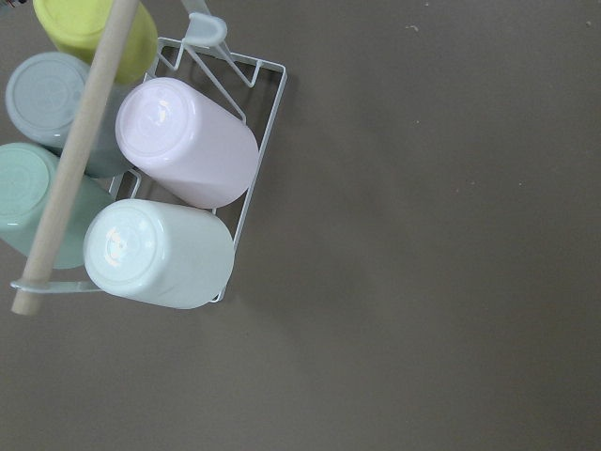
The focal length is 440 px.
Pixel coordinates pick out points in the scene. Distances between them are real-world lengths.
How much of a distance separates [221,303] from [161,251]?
6.61 inches

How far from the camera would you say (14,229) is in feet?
0.827

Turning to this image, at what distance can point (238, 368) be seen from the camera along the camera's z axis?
39.3 cm

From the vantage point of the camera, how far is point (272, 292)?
39.7cm

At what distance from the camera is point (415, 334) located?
384mm

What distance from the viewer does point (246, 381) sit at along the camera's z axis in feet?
1.284

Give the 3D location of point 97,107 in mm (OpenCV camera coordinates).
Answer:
(-113, -67, 241)

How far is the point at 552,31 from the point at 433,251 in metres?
0.230

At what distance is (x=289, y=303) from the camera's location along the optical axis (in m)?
0.394

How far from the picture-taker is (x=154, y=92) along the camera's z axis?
0.822 feet

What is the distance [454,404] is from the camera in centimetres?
37.6

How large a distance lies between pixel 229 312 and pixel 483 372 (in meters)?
0.228

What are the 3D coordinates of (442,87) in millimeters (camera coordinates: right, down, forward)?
(130, -129, 401)

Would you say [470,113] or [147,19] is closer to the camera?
[147,19]

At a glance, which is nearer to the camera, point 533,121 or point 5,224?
point 5,224

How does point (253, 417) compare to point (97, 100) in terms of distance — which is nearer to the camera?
point (97, 100)

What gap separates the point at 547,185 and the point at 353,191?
170mm

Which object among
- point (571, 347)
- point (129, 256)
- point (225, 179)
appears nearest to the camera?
point (129, 256)

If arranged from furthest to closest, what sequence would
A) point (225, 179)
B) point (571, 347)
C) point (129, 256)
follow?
point (571, 347) > point (225, 179) > point (129, 256)

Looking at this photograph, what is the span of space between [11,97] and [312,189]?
0.774 feet

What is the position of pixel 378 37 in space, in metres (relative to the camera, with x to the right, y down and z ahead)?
(0.073, -0.179, 0.409)

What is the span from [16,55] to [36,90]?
0.775ft

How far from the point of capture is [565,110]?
39.0 cm
